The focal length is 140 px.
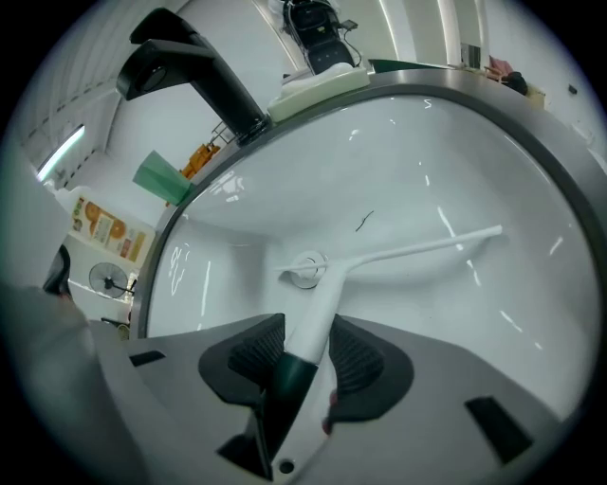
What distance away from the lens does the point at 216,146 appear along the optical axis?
2.13m

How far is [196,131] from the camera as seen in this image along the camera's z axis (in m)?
1.88

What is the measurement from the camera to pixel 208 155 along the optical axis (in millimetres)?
2059

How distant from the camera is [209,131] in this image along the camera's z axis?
195.5 cm
